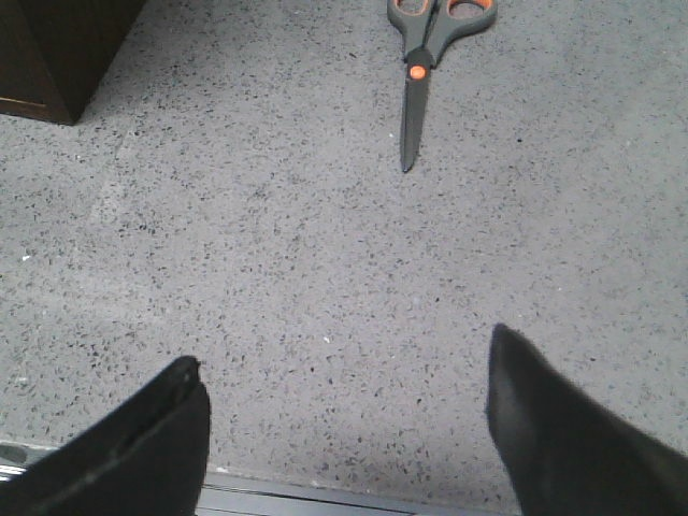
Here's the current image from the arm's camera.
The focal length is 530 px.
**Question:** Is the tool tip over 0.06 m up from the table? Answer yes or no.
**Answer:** yes

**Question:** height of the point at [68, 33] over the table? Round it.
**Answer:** 0.04 m

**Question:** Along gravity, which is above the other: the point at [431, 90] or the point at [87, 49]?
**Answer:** the point at [87, 49]

